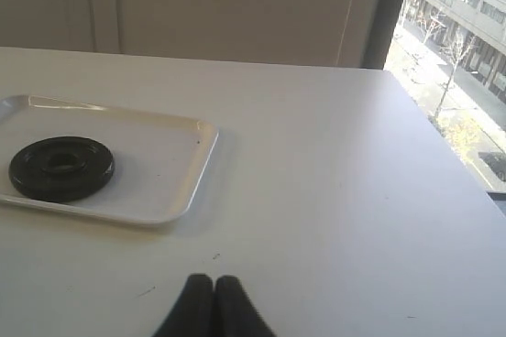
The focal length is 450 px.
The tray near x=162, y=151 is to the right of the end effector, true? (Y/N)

N

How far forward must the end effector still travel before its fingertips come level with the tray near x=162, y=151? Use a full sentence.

Moving straight along its axis, the tool tip reaches the level of the tray near x=162, y=151 after 343 millimetres.

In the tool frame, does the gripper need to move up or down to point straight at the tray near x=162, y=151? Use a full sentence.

In the gripper's frame, pointing straight at the tray near x=162, y=151 requires the gripper to move down.

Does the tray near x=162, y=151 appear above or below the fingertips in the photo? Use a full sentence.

In the photo, the tray near x=162, y=151 is above the fingertips.

